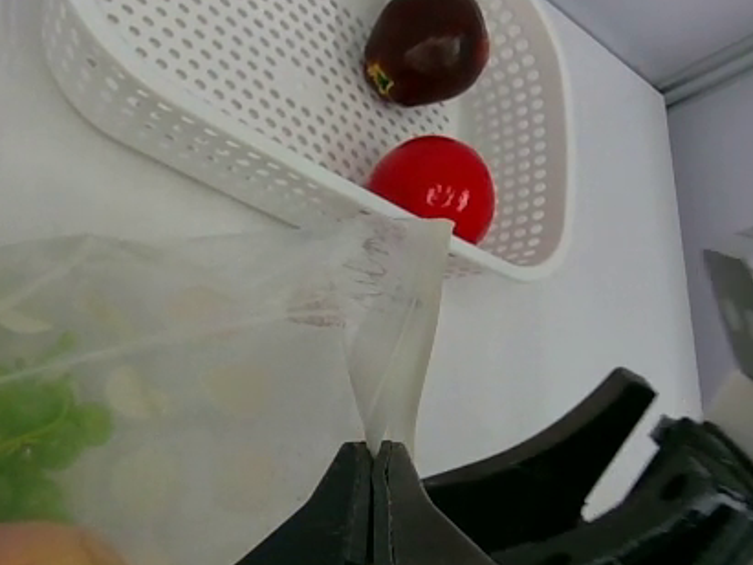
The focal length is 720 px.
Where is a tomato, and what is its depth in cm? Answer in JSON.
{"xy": [435, 177], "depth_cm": 42.4}
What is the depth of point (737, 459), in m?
0.19
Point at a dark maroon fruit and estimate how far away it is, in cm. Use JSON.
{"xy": [425, 52], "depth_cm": 45.5}
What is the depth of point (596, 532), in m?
0.17
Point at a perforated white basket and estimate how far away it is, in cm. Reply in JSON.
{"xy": [206, 46], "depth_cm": 41.1}
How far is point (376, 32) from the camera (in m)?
0.47
